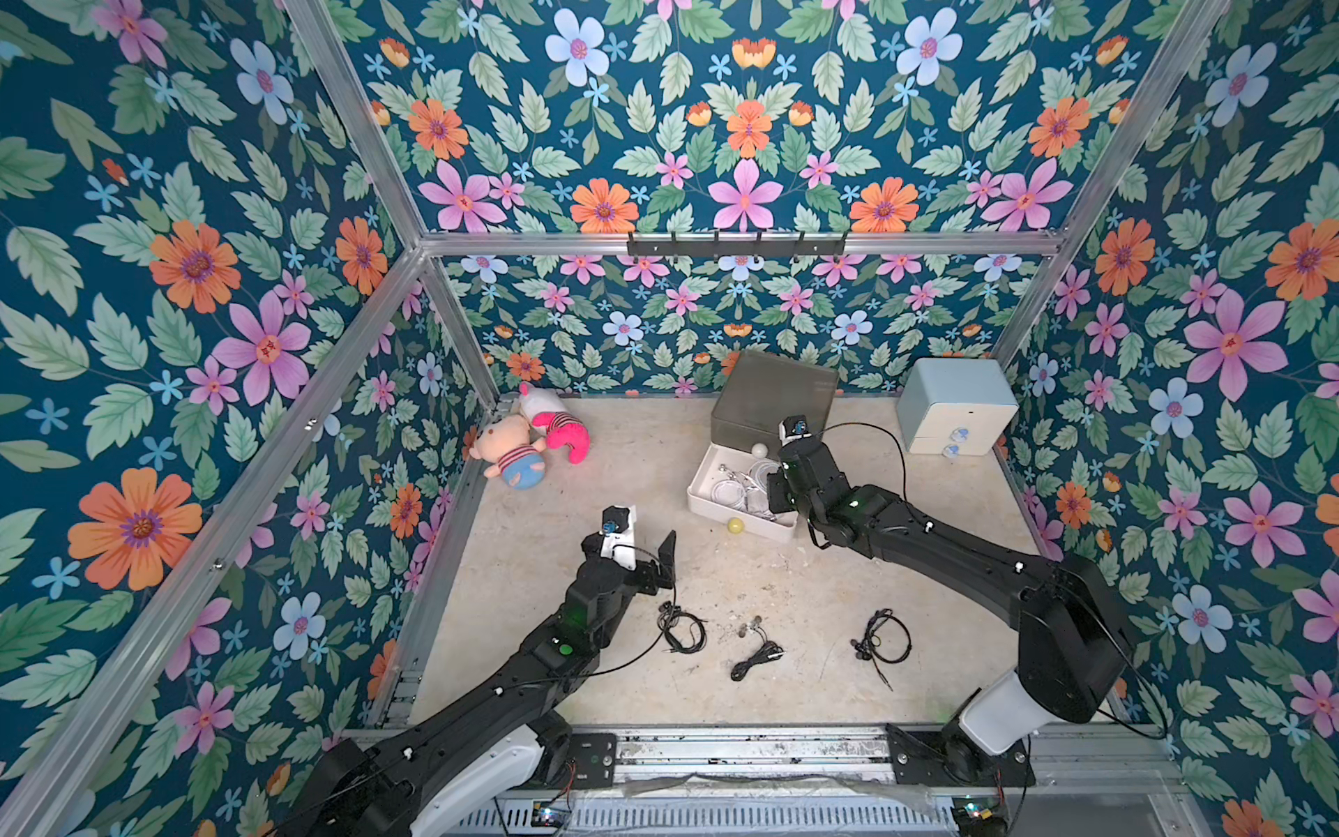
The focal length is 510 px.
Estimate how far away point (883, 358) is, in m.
1.186
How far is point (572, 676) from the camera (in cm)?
60.3
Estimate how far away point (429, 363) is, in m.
1.033
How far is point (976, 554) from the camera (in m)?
0.511
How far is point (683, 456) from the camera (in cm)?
112.1
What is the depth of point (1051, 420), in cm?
102.4
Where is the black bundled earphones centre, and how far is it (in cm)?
(769, 649), 84.9 cm
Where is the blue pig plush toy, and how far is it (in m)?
(504, 439), 1.052 m
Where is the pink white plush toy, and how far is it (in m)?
(547, 413), 1.062 m
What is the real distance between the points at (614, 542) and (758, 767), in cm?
40.1
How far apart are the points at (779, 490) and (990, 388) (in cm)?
54.9
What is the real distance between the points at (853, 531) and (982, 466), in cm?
65.2
